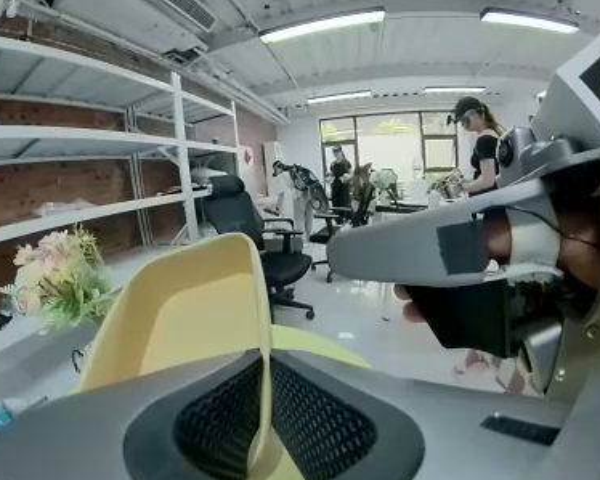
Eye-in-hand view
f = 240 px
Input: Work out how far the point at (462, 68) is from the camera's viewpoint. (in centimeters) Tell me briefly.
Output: Along the camera's viewing axis, the point at (462, 68) is 359.2 cm out.
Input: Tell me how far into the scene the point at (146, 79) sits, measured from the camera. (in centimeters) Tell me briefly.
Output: The camera is separated from the point at (146, 79) by 128.7 cm.
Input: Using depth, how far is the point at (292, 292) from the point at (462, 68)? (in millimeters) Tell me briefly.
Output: The Euclidean distance from the point at (292, 292) to the point at (462, 68) measures 4974 mm.
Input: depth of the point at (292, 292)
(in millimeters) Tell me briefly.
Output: From the lens, the point at (292, 292) is about 2275 mm away.
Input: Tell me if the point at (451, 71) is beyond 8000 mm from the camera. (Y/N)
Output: N
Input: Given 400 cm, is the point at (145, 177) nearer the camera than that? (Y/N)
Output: Y
